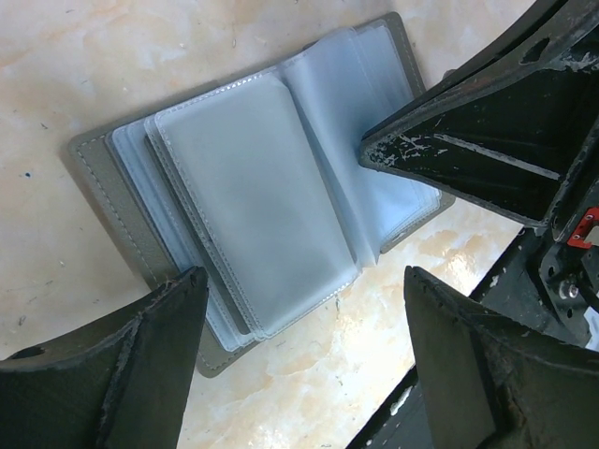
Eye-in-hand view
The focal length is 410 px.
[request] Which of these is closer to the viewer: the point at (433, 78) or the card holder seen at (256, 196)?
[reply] That would be the card holder seen at (256, 196).
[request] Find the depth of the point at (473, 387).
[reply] 8.8 cm, roughly.
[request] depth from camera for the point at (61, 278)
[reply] Close to 13.9 cm.
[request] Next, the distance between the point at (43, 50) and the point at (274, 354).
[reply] Approximately 14.5 cm.
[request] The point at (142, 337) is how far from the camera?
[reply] Roughly 9.1 cm from the viewpoint.
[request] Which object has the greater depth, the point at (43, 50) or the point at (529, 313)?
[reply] It would be the point at (529, 313).
